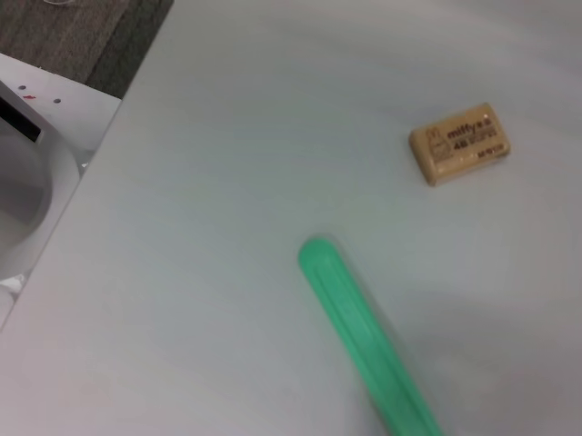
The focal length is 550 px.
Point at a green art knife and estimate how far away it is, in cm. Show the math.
Position in the image: (364, 337)
Endpoints: (348, 353), (386, 332)
Size in pixels = √((386 - 348)² + (353 - 332)²) = 43 px
True size ≈ 1.6 cm
Depth = focal length · true size / size in pixels = 550 · 1.6 / 43 = 20.5 cm
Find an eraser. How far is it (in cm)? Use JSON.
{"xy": [456, 142], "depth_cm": 20.9}
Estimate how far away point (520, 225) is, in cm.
21.2
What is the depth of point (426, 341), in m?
0.203
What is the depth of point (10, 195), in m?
0.590
